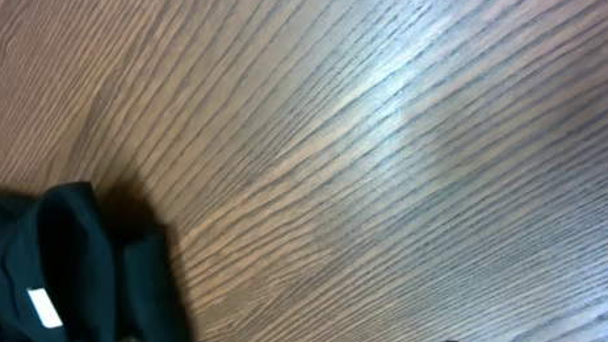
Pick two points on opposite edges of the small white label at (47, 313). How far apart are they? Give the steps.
True size ≈ 3.0 cm
Edge pixels: (36, 290), (54, 327)
Apparent size = sqrt((54 - 36)^2 + (327 - 290)^2) = 41 px
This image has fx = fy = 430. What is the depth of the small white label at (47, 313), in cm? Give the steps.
Depth = focal length * true size / apparent size = 430 * 3.0 / 41 = 31.5 cm
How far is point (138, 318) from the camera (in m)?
0.312
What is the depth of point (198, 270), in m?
0.322
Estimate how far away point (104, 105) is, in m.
0.307
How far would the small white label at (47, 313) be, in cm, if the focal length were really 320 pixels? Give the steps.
Depth = focal length * true size / apparent size = 320 * 3.0 / 41 = 23.4 cm
